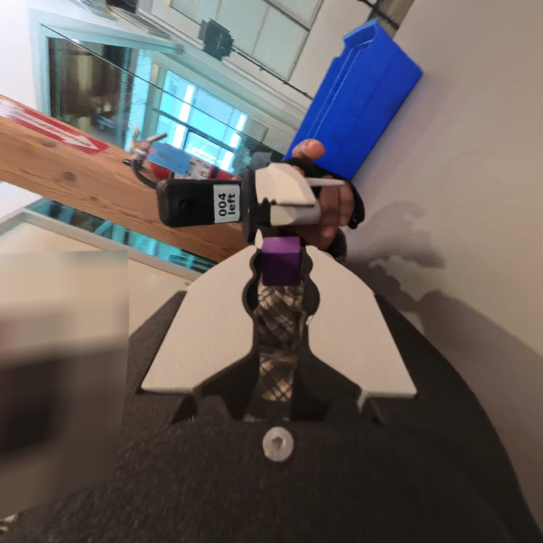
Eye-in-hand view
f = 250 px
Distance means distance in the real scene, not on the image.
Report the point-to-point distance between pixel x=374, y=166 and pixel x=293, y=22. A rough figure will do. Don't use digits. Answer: five hundred three centimetres
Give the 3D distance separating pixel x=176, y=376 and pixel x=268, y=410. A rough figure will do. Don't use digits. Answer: thirty-four centimetres
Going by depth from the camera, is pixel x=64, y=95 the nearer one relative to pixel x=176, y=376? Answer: no
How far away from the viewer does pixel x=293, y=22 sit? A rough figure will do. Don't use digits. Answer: three hundred eighty-five centimetres
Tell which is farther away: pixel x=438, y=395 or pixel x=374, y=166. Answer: pixel x=374, y=166
